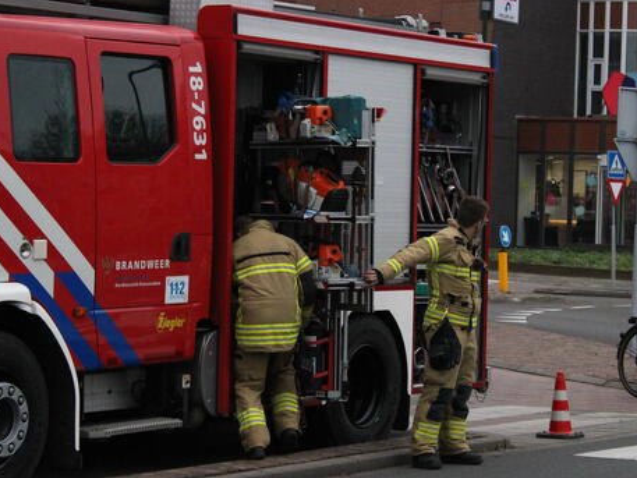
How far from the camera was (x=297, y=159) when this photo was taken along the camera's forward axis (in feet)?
36.3

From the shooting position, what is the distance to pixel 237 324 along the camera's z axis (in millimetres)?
10495

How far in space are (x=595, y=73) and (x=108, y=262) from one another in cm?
4558

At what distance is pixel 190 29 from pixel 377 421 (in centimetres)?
328

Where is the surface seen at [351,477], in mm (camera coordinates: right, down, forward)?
(223, 1587, 10541)

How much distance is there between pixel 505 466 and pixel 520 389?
19.1ft

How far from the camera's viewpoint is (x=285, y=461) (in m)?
10.5

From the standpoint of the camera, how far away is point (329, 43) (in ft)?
36.8

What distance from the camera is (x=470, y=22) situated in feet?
158

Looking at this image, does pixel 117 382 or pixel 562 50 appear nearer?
pixel 117 382

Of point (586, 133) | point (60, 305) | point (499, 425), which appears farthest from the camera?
point (586, 133)

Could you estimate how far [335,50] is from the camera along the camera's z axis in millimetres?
11278

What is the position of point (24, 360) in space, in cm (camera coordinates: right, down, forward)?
(-169, 70, 907)

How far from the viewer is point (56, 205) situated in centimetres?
931

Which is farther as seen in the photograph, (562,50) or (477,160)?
(562,50)

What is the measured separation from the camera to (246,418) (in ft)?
34.4

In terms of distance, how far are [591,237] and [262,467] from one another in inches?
1604

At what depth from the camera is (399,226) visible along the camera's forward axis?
468 inches

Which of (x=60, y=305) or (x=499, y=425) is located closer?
(x=60, y=305)

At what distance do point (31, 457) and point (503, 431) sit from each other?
5.31 metres

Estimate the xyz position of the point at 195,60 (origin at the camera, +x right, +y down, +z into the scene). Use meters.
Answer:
(-0.80, -1.17, 10.36)

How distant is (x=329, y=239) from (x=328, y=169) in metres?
0.52

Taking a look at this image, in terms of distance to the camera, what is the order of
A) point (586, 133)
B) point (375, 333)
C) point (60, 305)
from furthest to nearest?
point (586, 133)
point (375, 333)
point (60, 305)
